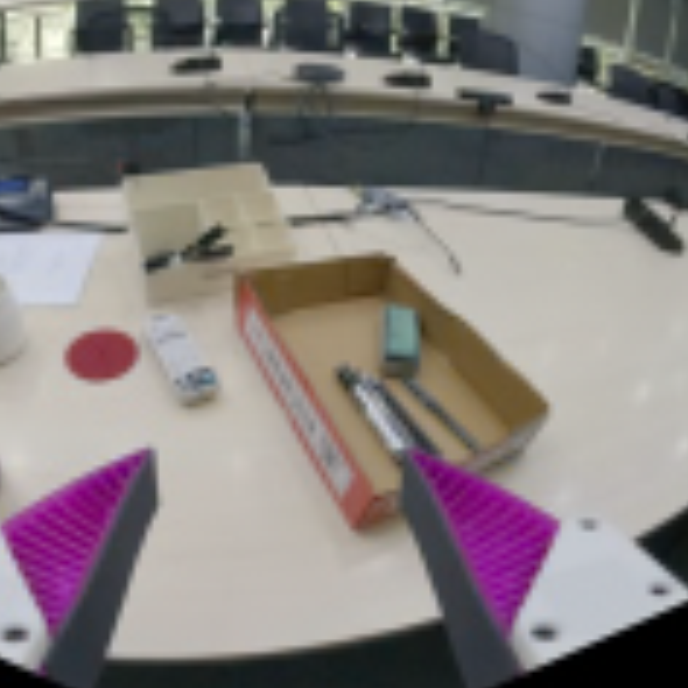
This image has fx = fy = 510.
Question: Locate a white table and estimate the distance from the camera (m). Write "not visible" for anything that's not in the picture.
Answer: (620, 376), 0.667 m

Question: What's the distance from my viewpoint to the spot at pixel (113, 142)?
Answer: 1.894 m.

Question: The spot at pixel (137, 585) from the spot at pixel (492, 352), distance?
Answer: 0.443 m.

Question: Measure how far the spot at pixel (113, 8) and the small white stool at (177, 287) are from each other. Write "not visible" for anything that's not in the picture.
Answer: not visible

